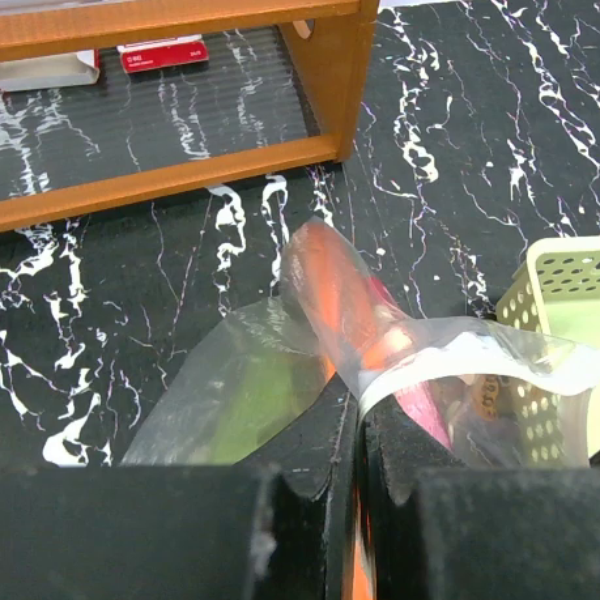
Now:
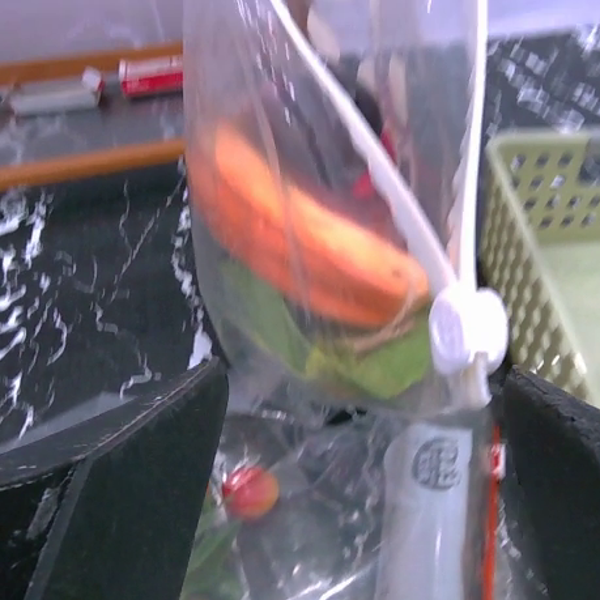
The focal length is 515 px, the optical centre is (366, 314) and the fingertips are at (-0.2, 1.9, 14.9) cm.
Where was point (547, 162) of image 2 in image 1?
[572, 261]
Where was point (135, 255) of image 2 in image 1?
[182, 302]
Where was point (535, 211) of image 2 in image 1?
[551, 285]
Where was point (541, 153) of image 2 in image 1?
[569, 257]
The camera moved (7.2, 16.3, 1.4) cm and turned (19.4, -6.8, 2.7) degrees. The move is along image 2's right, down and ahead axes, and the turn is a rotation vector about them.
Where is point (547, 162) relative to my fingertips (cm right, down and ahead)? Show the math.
In image 1: (572, 261)
Lens distortion: small
Without the rotation = (572, 261) rotated by (-19.4, 6.8, -2.7) degrees = (654, 428)
Disparity in y = 428 − 162 = 266 px
Pixels from centre = 428 − 314 = 114 px
Depth = (focal length × move down − pixels from centre × move ahead) ÷ disparity = (515 × 16.3 − 114 × 1.4) ÷ 266 = (8394.5 − 159.6) ÷ 266 = 8234.9 ÷ 266 = 31.0 cm
Right of the camera = (x − centre x) × depth ÷ focal length = (547 − 366) × 31.0 ÷ 515 = 10.9 cm
Down from the camera = (y − centre y) × depth ÷ focal length = (162 − 314) × 31.0 ÷ 515 = -9.1 cm
From the fingertips = (right, down, depth) − fingertips = (10.9, -9.1, 31.0) − (-0.2, 1.9, 14.9) = (11.1, -11.0, 16.1) cm
Between the fingers? no
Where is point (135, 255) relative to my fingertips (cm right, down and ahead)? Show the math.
In image 1: (182, 302)
Lens distortion: small
Without the rotation = (182, 302) rotated by (-19.4, 6.8, -2.7) degrees = (245, 487)
Disparity in y = 487 − 255 = 232 px
Pixels from centre = 487 − 314 = 173 px
Depth = (focal length × move down − pixels from centre × move ahead) ÷ disparity = (515 × 16.3 − 173 × 1.4) ÷ 232 = (8394.5 − 242.2) ÷ 232 = 8152.3 ÷ 232 = 35.1 cm
Right of the camera ≈ -15.9 cm
Down from the camera ≈ -4.1 cm
From the fingertips = (right, down, depth) − fingertips = (-15.9, -4.1, 35.1) − (-0.2, 1.9, 14.9) = (-15.7, -6.0, 20.2) cm
Between the fingers? no
